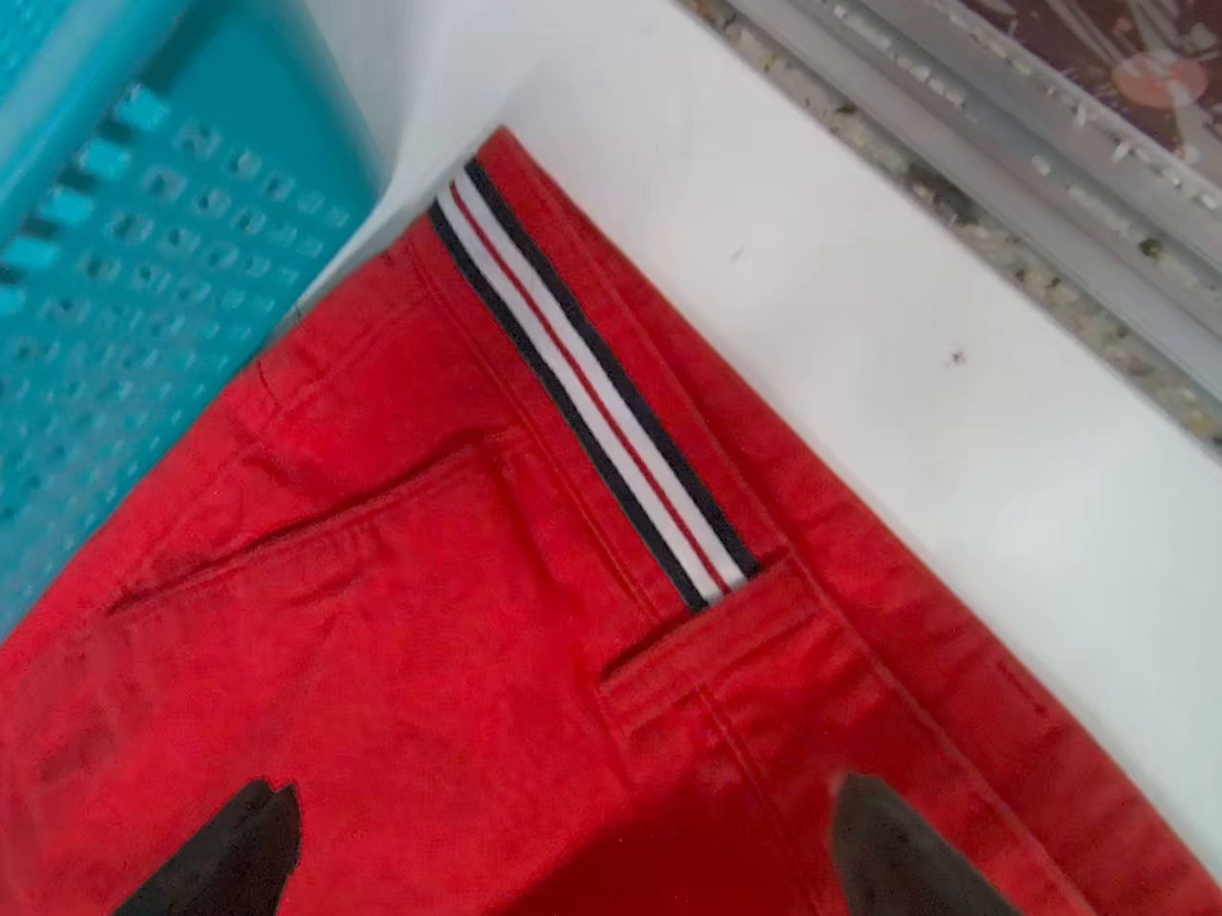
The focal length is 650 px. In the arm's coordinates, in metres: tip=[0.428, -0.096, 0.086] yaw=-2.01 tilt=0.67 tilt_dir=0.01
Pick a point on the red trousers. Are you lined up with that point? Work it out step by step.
Red trousers: pixel (494, 588)
Spot straight below the gripper: (644, 702)
Offset right in the picture ≈ -0.039 m
Offset up in the picture ≈ 0.024 m
Picture right, in the arm's axes = (cos(yaw), sin(yaw)) = (cos(-2.01), sin(-2.01)) = (-0.425, -0.905)
Picture up, in the arm's axes = (-sin(yaw), cos(yaw)) = (0.905, -0.425)
Move = offset right * picture right + offset up * picture up = -0.039 * (-0.425, -0.905) + 0.024 * (0.905, -0.425) = (0.038, 0.025) m
New position = tip + move = (0.428, -0.096) + (0.038, 0.025) = (0.466, -0.071) m
Distance to move = sqrt(0.038^2 + 0.025^2) = 0.045 m
Lined up (within 0.02 m)? 0.045 >= 0.02, so no
